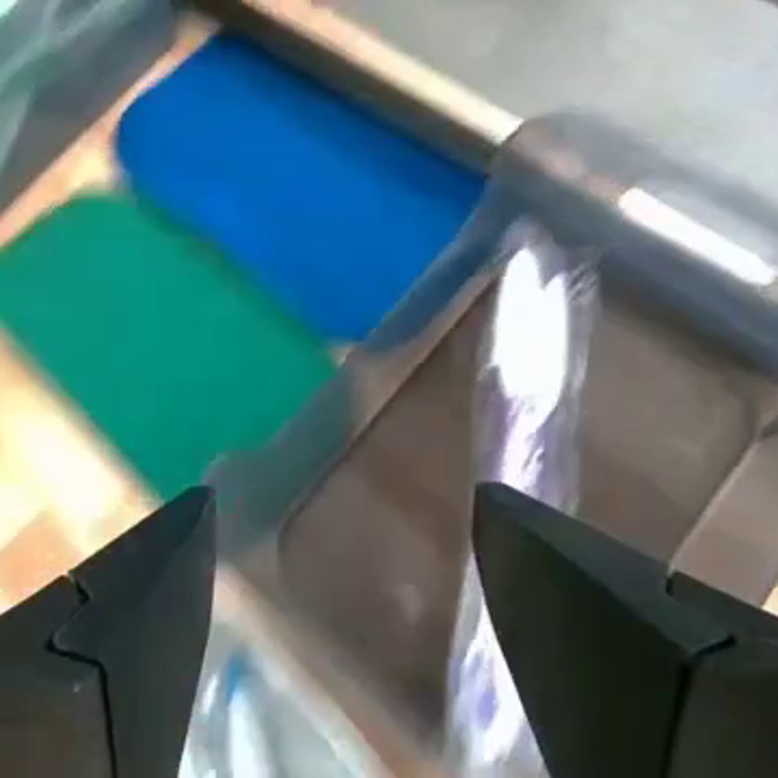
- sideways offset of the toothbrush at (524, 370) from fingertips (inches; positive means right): +3
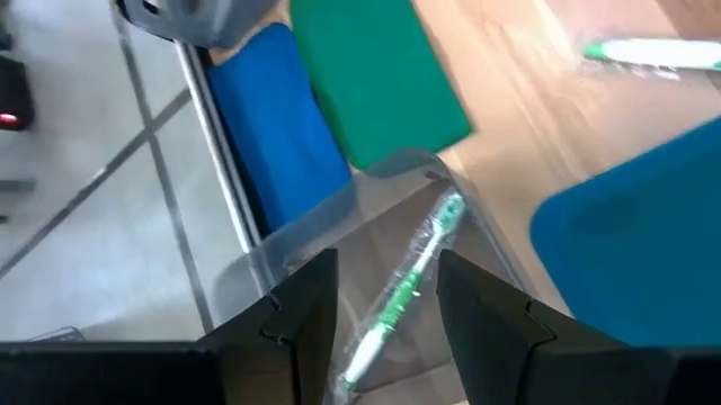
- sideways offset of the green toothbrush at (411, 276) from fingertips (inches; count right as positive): +1
